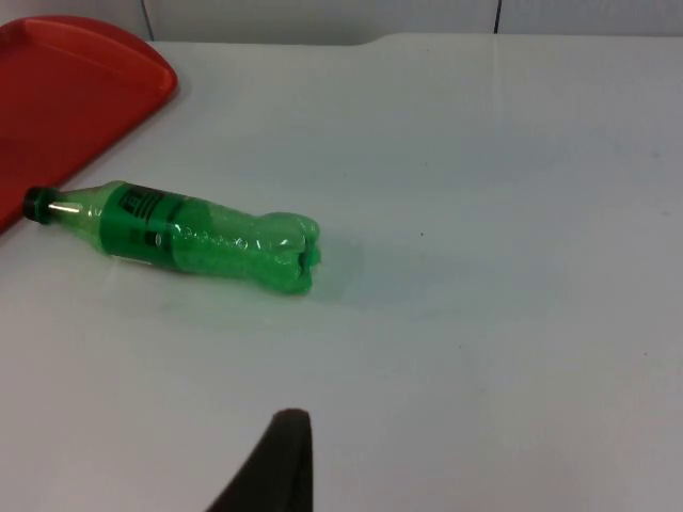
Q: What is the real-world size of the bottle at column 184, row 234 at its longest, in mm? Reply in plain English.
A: The overall length of the bottle at column 184, row 234 works out to 237 millimeters.
